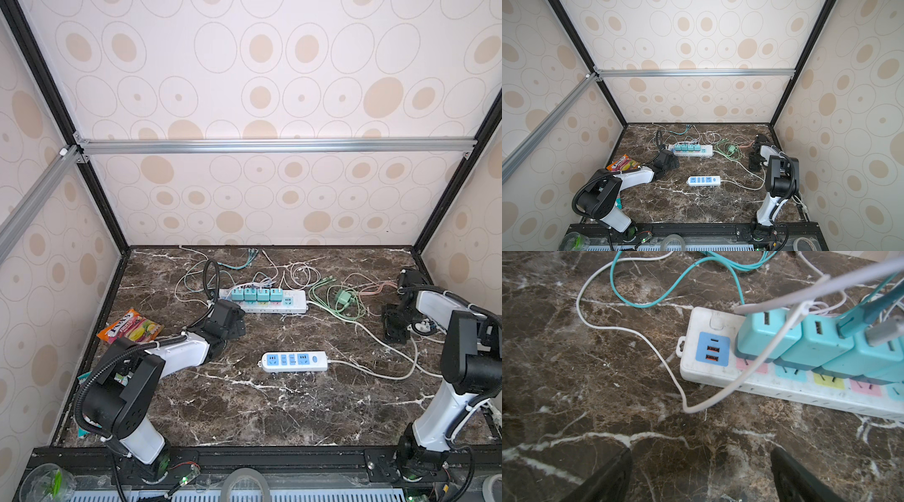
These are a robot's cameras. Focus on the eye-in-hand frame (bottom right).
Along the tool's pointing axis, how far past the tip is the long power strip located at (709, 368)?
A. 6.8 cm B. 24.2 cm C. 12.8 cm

A

